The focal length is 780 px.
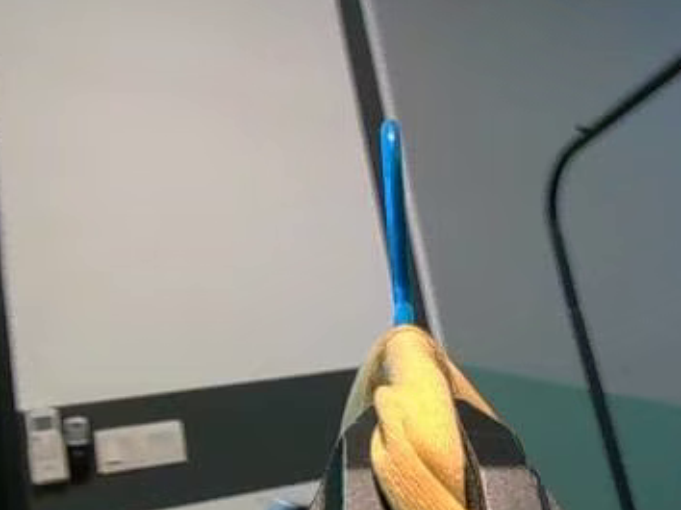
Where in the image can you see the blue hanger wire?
(395, 224)

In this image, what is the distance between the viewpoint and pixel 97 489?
1.287 metres

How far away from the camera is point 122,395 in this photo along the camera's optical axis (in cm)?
133.6

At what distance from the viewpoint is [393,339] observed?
102mm

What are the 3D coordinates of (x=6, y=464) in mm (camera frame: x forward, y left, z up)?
(1266, 556, -348)

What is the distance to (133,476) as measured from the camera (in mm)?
1308

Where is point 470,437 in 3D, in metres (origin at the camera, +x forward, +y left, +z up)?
(0.086, -0.015, -0.021)

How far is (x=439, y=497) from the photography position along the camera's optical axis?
7.4cm

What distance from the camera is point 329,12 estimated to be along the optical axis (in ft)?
5.380

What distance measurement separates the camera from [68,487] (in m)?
1.277

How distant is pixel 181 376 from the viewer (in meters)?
1.371

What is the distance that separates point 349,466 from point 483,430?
1.9cm

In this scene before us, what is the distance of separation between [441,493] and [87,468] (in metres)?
1.338
